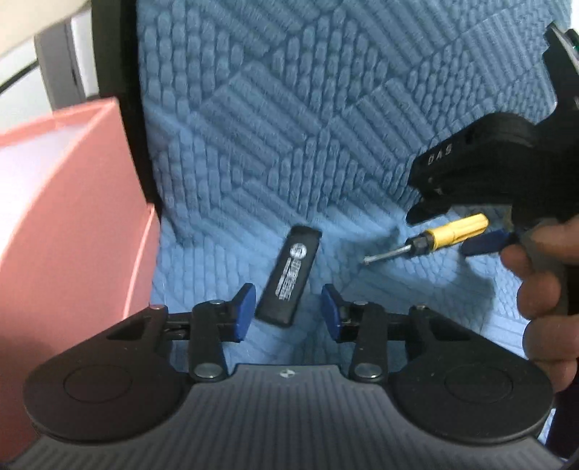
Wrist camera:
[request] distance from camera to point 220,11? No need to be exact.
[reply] 0.11m.
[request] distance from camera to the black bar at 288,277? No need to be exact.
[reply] 0.18m.
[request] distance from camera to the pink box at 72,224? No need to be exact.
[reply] 0.09m.
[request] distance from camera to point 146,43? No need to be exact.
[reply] 0.11m.
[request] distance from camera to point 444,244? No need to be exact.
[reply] 0.21m.
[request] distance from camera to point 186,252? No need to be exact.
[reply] 0.19m.
